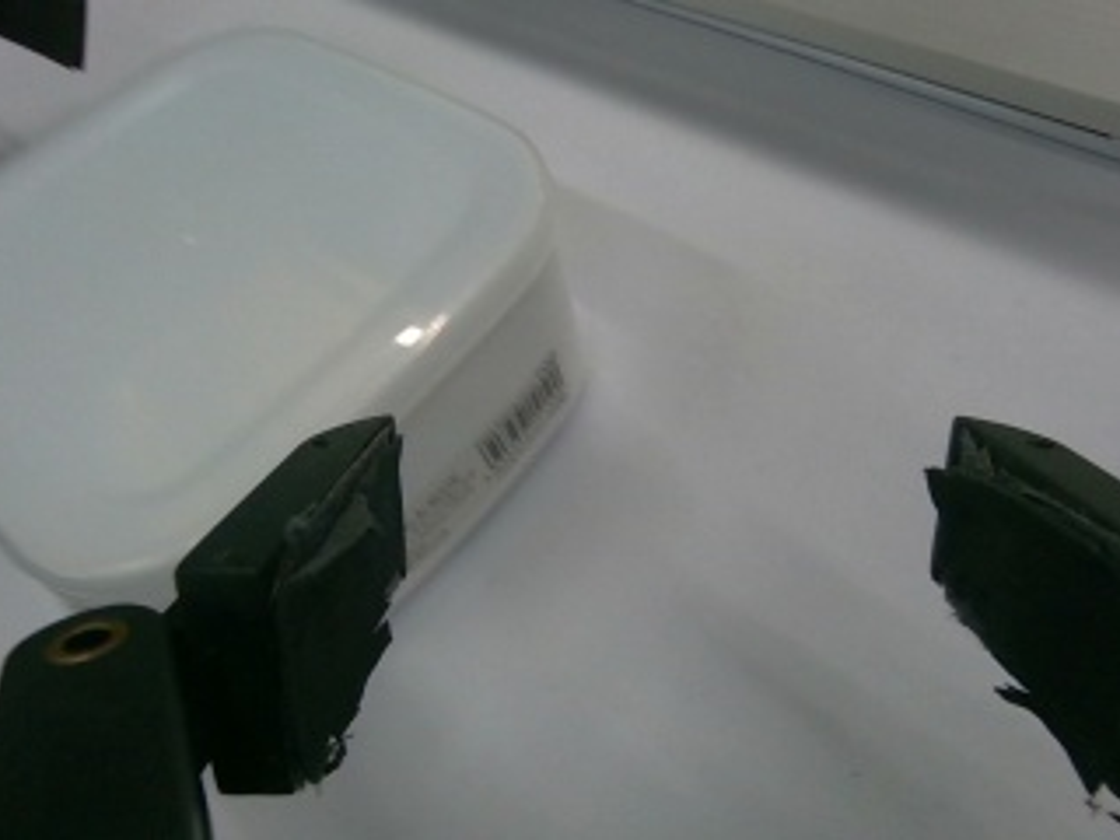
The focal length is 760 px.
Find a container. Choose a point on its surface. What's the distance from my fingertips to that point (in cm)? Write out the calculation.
Where the fingertips would meet: at (663, 478), depth ≈ 11.2 cm
Container: at (215, 299), depth ≈ 14.9 cm
Forward = object depth - fingertip depth = 14.9 - 11.2 = 3.7 cm
Right of the fingertips ≈ -8.6 cm
Down from the fingertips ≈ -3.3 cm
Total distance = sqrt(forward^2 + right^2 + down^2) = sqrt(3.7^2 + (-8.6)^2 + (-3.3)^2) = 9.9 cm
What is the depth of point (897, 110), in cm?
22.5
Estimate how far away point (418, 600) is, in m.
0.173
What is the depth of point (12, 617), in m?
0.189
